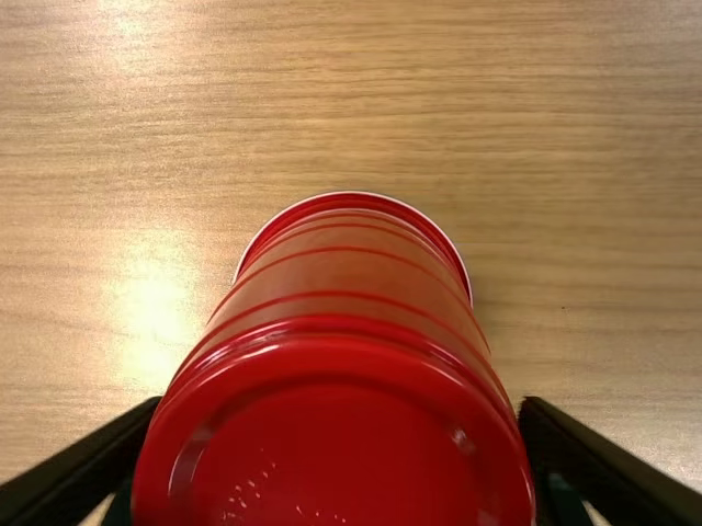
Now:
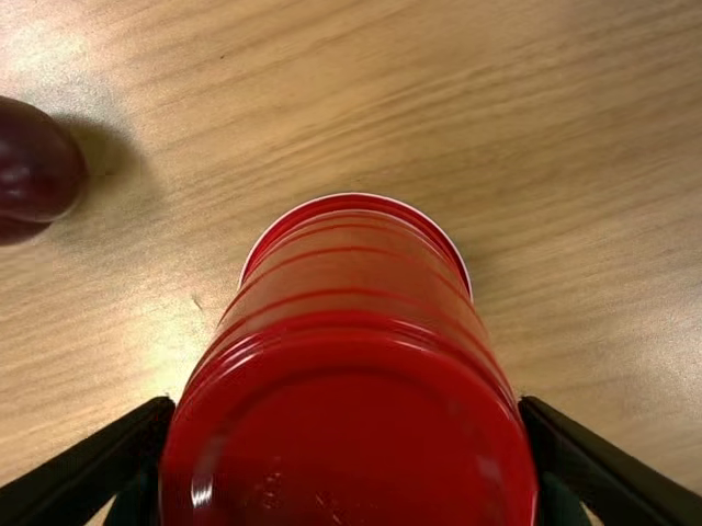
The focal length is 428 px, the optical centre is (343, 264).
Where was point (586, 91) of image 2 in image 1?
out of view
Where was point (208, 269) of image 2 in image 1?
hidden
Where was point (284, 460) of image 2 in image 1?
moved
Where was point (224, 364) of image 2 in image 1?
on the gripper
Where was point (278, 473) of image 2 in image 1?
moved
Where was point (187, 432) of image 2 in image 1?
on the gripper
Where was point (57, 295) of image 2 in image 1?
hidden
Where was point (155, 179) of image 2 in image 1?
hidden
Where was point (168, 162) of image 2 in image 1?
hidden
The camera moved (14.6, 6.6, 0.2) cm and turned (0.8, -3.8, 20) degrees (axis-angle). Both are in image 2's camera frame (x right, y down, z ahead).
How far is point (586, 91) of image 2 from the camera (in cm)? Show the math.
Match in image 1: out of view, so can't triangulate
Estimated depth: about 16.1 cm
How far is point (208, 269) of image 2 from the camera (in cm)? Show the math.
Match in image 1: hidden, so can't triangulate
Estimated depth: about 18.0 cm
